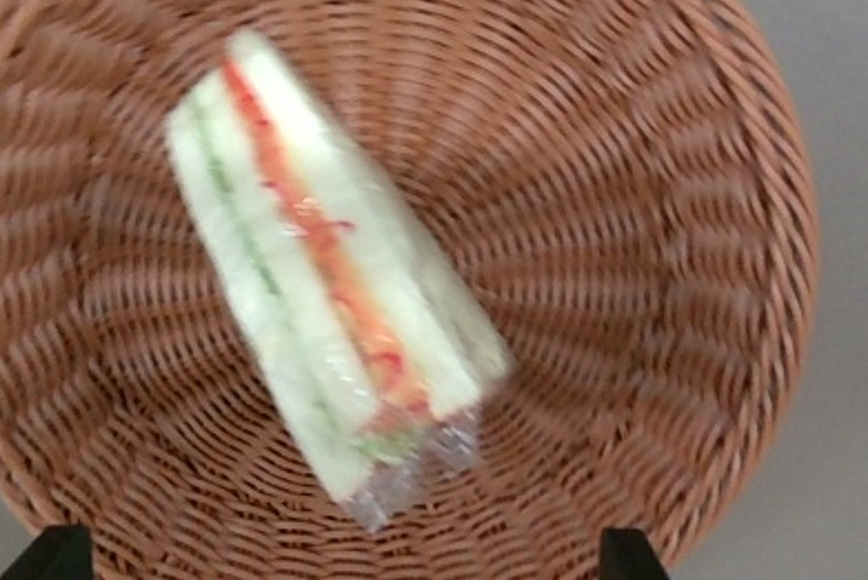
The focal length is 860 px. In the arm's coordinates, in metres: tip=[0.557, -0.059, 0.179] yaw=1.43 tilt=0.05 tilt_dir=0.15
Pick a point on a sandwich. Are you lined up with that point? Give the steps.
Sandwich: pixel (334, 298)
Where the gripper would land: (363, 431)
Gap right in the picture: about -0.008 m
Gap up in the picture: about 0.028 m
Picture right, in the arm's axes = (cos(yaw), sin(yaw)) = (cos(1.43), sin(1.43)) = (0.140, 0.990)
Picture up, in the arm's axes = (-sin(yaw), cos(yaw)) = (-0.990, 0.140)
Move = gap right * picture right + gap up * picture up = -0.008 * (0.140, 0.990) + 0.028 * (-0.990, 0.140) = (-0.029, -0.004) m
Target = tip + move = (0.557, -0.059) + (-0.029, -0.004) = (0.528, -0.063) m
Length of the move = sqrt((-0.029)^2 + (-0.004)^2) = 0.029 m
Lined up (within 0.02 m)? 0.029 >= 0.02, so no
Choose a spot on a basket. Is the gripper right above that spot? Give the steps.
Basket: pixel (633, 165)
Where the gripper would land: (363, 431)
Gap right in the picture: about 0.095 m
Gap up in the picture: about 0.054 m
Picture right, in the arm's axes = (cos(yaw), sin(yaw)) = (cos(1.43), sin(1.43)) = (0.140, 0.990)
Picture up, in the arm's axes = (-sin(yaw), cos(yaw)) = (-0.990, 0.140)
Move = gap right * picture right + gap up * picture up = 0.095 * (0.140, 0.990) + 0.054 * (-0.990, 0.140) = (-0.040, 0.102) m
Target = tip + move = (0.557, -0.059) + (-0.040, 0.102) = (0.517, 0.043) m
Length of the move = sqrt((-0.040)^2 + 0.102^2) = 0.110 m
Lined up (within 0.02 m)? 0.110 >= 0.02, so no
